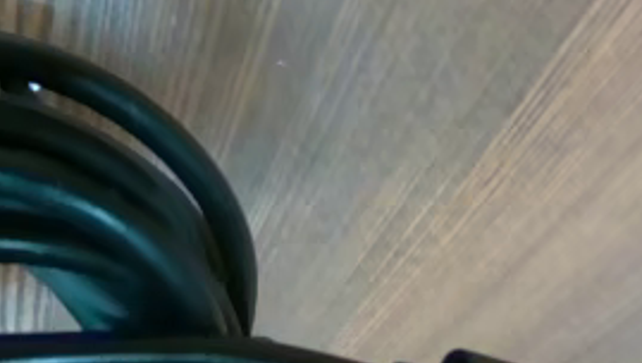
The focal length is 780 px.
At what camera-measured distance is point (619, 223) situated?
307 millimetres

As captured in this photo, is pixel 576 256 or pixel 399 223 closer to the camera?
pixel 399 223

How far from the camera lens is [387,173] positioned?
0.236m

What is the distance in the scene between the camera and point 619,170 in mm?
270

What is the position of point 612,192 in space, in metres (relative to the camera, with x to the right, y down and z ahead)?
(0.098, 0.003, 0.282)

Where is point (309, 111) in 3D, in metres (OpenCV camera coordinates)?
(-0.004, -0.018, 0.201)

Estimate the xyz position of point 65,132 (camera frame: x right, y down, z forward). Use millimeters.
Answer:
(-31, -6, 89)

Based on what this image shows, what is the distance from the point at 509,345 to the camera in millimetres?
397

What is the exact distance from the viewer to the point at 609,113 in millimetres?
239

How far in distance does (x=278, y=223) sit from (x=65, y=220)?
0.157 m

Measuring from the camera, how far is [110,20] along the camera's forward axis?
15.6 centimetres

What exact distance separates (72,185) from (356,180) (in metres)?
0.153

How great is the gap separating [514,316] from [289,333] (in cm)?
10.5

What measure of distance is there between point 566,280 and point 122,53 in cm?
23.6

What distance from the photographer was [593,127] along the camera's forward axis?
244mm

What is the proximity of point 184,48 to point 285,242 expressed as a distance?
101 mm

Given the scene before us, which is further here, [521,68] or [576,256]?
[576,256]

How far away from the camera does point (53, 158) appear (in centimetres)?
8.8

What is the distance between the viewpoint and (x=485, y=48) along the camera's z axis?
0.198m

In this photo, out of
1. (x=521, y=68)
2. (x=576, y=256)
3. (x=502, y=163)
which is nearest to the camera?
(x=521, y=68)

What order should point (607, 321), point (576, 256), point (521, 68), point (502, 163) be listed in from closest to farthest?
point (521, 68), point (502, 163), point (576, 256), point (607, 321)

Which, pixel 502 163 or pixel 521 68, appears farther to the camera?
pixel 502 163

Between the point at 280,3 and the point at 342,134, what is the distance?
56mm
